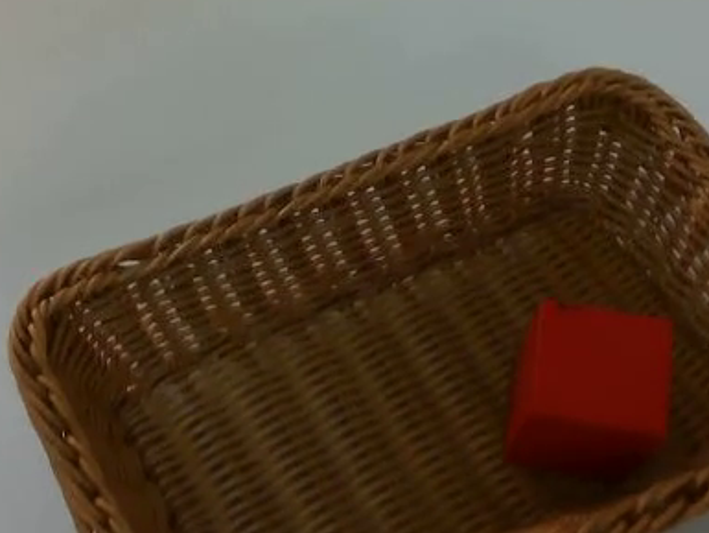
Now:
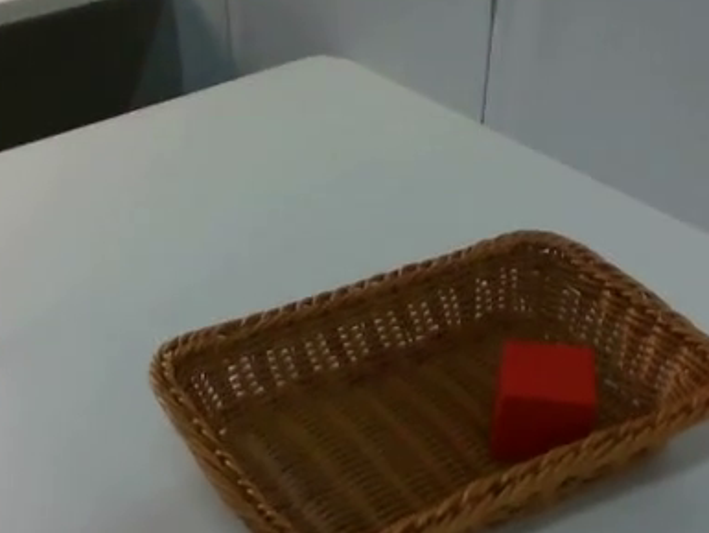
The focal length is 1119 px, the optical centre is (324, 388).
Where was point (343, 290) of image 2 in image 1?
[312, 184]
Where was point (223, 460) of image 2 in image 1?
[106, 518]
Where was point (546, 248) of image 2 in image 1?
[622, 103]
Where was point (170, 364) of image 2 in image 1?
[41, 326]
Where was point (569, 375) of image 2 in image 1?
[633, 376]
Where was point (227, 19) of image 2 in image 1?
out of view
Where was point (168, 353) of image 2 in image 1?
[40, 305]
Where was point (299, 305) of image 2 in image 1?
[244, 211]
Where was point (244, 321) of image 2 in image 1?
[159, 242]
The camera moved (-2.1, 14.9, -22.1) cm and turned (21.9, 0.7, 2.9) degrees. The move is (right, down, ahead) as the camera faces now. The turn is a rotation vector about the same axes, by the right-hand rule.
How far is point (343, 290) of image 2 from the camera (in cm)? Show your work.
In image 1: (312, 184)
Lens distortion: small
Corrected for the turn = (312, 184) rotated by (-21.9, -0.7, -2.9) degrees = (299, 618)
Shift in y = 618 - 290 = 328 px
Pixels from centre = 618 - 388 = 230 px
Depth = (focal length · move down - pixels from centre · move ahead) / shift = (1119 · 14.9 - 230 · (-22.1)) / 328 = (16673.1 - (-5083)) / 328 = 21756.1 / 328 = 66.3 cm
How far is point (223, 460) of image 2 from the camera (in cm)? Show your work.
In image 1: (106, 518)
Lens distortion: small
Corrected for the turn = (106, 518) rotated by (-21.9, -0.7, -2.9) degrees = (81, 1011)
Shift in y = 1011 - 460 = 551 px
Pixels from centre = 1011 - 388 = 623 px
Depth = (focal length · move down - pixels from centre · move ahead) / shift = (1119 · 14.9 - 623 · (-22.1)) / 551 = (16673.1 - (-13768.3)) / 551 = 30441.4 / 551 = 55.2 cm
